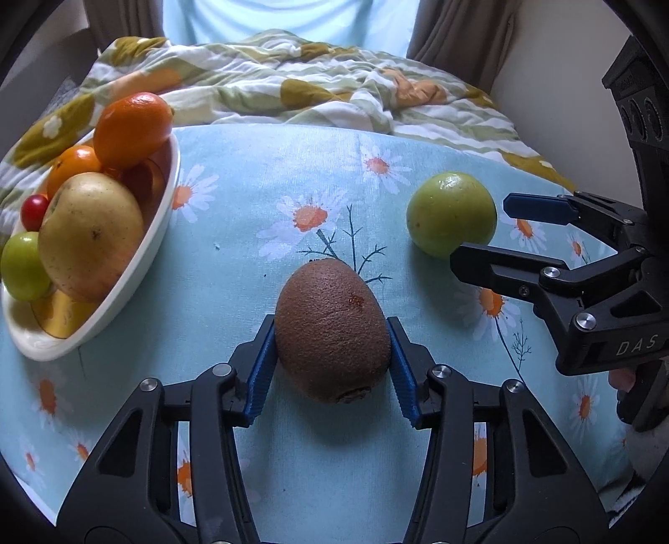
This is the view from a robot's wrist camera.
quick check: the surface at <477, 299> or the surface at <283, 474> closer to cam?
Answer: Should be the surface at <283, 474>.
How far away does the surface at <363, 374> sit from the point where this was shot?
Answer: About 93 millimeters.
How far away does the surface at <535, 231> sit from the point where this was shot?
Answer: 190 millimeters, roughly.
